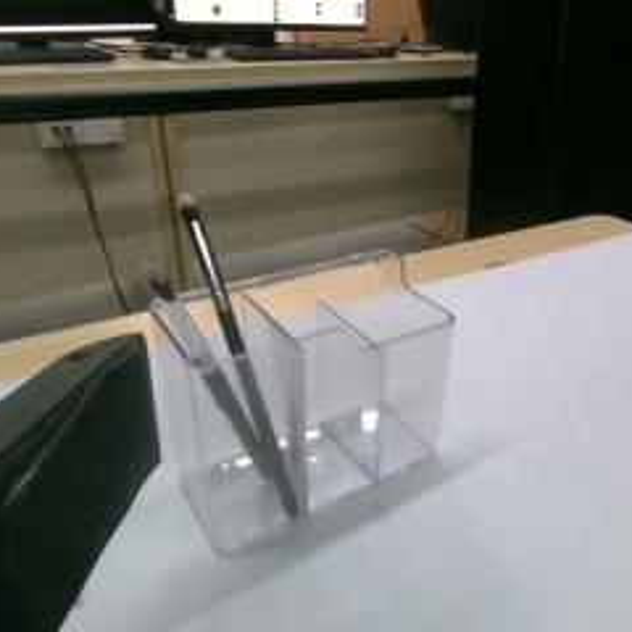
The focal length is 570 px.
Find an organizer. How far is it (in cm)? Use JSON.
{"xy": [346, 335], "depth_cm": 23.5}
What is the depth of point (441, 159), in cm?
190.0
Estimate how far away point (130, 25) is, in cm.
148.0
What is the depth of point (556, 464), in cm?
31.1
